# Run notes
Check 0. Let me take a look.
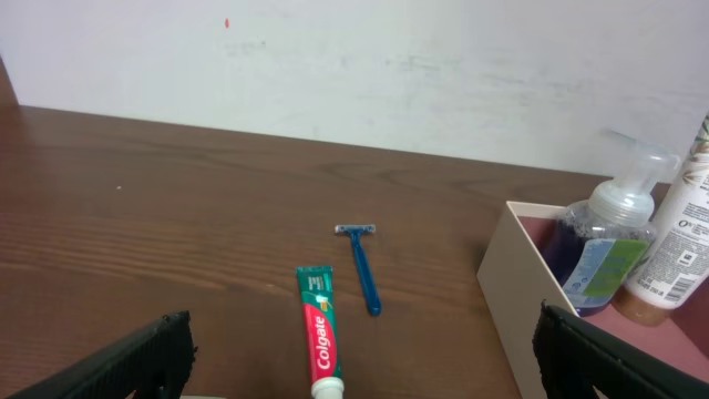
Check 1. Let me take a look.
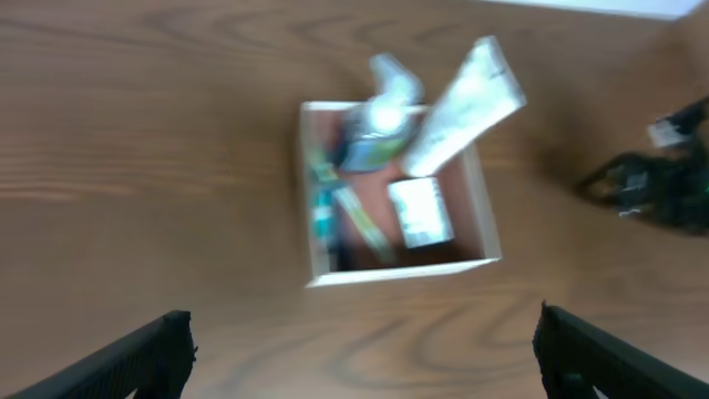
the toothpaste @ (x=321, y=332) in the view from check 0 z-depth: 26.7 cm.
